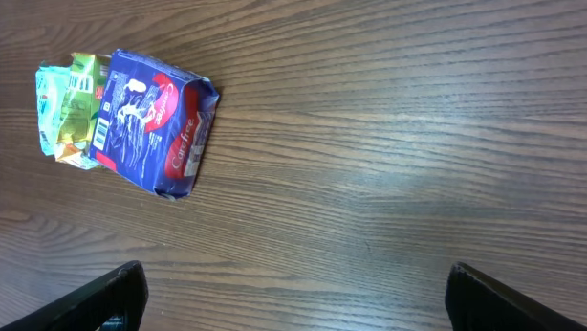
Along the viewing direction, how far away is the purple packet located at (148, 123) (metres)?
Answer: ~0.305 metres.
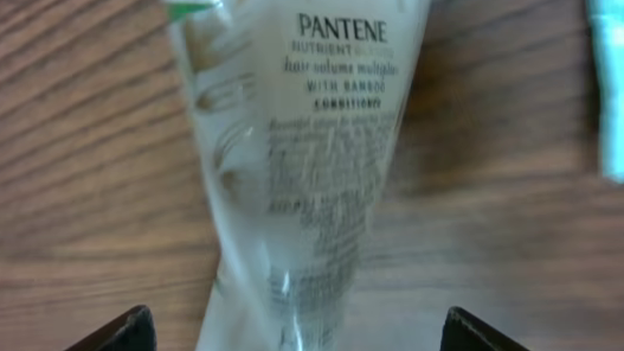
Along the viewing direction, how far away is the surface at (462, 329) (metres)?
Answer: ~0.084 metres.
